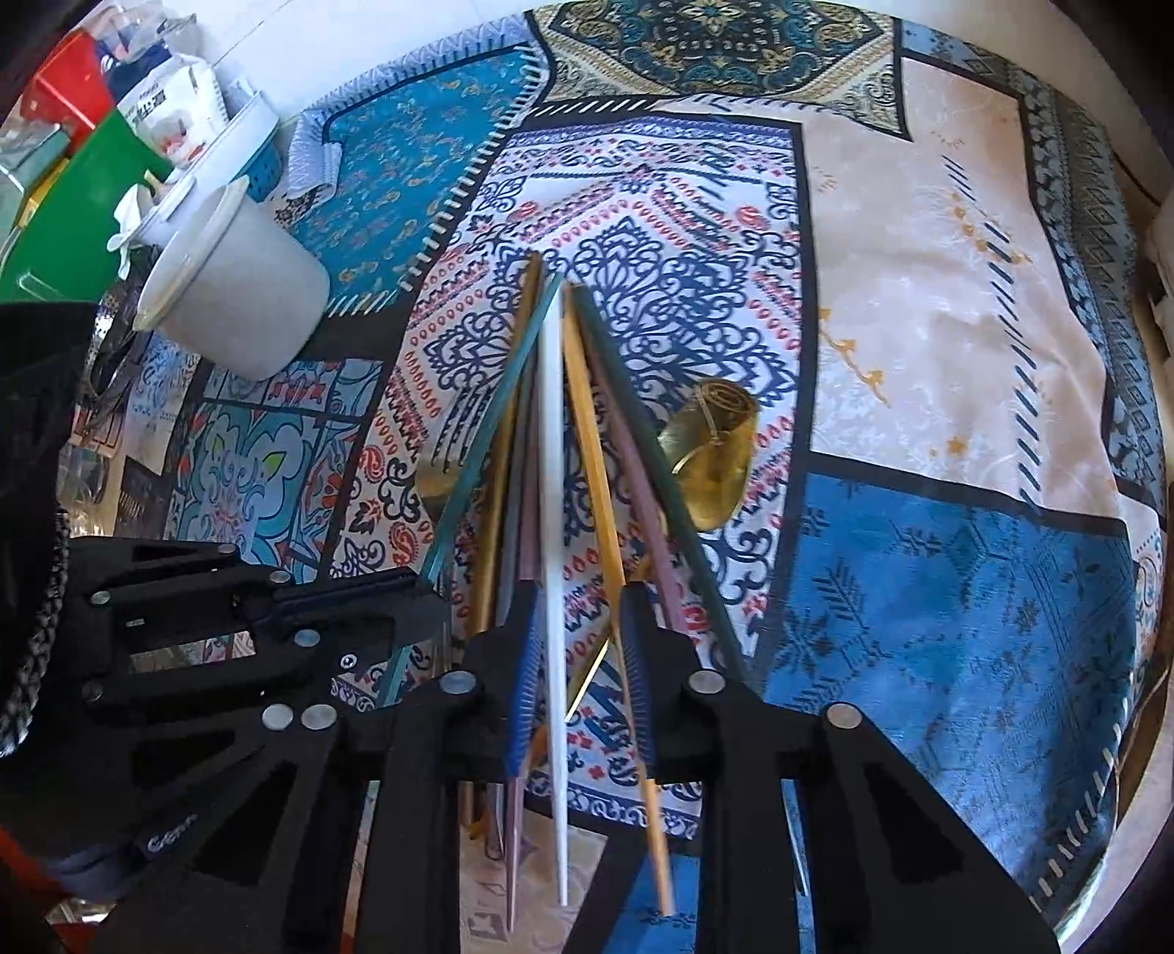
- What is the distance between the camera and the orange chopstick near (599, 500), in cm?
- Depth: 13.9 centimetres.
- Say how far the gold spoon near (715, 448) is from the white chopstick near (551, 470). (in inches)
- About 2.1 inches apart.
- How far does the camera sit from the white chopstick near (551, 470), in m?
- The depth is 0.146 metres.
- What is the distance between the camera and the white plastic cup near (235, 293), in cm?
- 15.9 centimetres or so.
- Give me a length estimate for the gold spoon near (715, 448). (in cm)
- Best guess, 4.4 centimetres.
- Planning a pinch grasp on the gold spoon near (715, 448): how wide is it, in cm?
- I'd estimate 2.9 centimetres.
